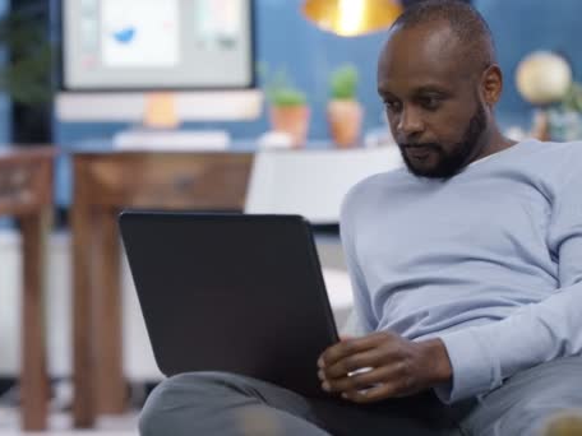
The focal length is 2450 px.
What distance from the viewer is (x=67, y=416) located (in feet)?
22.8

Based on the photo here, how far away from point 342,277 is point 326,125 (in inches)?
82.2

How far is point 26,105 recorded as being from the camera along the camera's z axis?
762cm

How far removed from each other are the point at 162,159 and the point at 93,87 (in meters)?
0.54

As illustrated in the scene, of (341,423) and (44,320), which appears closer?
(341,423)

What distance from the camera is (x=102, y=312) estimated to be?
6.93 m

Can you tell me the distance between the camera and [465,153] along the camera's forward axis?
2.90 metres

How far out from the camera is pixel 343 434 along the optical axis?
266cm

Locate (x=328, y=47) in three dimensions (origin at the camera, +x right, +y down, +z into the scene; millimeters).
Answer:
(113, -513, 7361)

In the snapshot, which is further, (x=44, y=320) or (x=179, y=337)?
(x=44, y=320)

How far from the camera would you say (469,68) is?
9.43ft

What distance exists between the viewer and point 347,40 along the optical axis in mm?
7340

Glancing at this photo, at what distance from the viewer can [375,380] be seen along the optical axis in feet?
7.73

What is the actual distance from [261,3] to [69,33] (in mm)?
646

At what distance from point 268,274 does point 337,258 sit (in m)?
3.85

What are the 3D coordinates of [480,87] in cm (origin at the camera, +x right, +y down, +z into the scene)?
(23, -16, 291)

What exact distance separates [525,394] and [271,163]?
3063 millimetres

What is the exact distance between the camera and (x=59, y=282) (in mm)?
7255

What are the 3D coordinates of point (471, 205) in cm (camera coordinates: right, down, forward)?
(21, -1, 285)

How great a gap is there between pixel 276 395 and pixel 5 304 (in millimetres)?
4737

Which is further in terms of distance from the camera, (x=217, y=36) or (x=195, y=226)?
(x=217, y=36)
